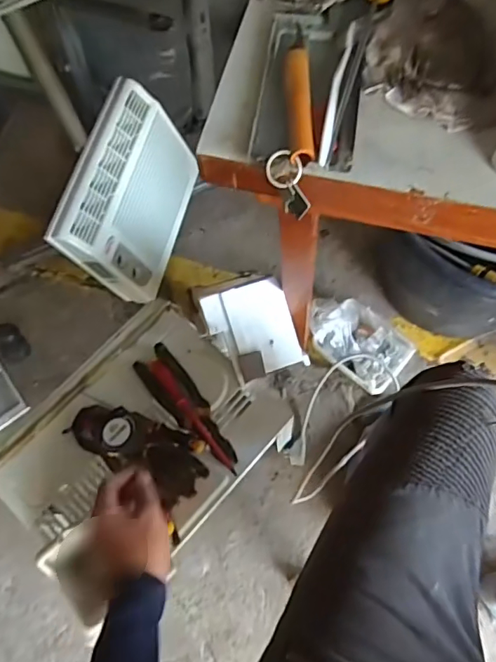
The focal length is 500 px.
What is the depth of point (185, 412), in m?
0.798
